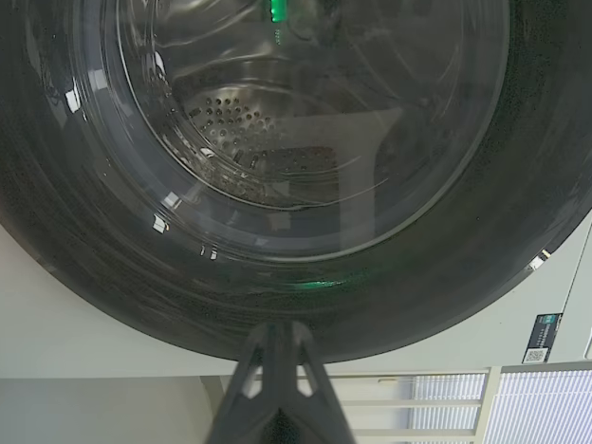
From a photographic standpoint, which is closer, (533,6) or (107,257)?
(533,6)

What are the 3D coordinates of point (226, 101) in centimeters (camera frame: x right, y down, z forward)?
(-5.6, -9.7, 38.8)

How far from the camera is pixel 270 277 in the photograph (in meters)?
0.407

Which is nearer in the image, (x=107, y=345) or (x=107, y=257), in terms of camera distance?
(x=107, y=257)

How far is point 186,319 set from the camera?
15.93 inches

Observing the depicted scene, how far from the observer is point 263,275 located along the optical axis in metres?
0.407

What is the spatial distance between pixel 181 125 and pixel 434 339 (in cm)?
31.8

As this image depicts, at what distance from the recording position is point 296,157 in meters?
0.399

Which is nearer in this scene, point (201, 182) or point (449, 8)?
point (449, 8)

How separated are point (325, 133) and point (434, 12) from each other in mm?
112

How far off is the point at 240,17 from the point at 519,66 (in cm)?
20.2

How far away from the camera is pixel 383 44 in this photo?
0.356 metres

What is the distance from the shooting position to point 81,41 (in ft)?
1.167

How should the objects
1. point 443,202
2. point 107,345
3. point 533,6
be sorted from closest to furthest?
point 533,6
point 443,202
point 107,345

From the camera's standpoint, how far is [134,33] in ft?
1.195

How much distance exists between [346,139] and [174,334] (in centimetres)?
23.0

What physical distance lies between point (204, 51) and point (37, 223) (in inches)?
7.53

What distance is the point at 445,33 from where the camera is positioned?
0.341 meters

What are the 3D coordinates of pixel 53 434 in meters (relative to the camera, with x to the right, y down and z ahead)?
(-0.445, 0.387, 0.771)

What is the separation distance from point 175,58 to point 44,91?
10.1 cm

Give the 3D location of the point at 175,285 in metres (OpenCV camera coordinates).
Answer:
(-0.106, 0.056, 0.399)

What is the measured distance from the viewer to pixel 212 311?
15.95 inches

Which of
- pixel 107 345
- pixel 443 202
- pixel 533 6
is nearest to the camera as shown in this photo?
pixel 533 6
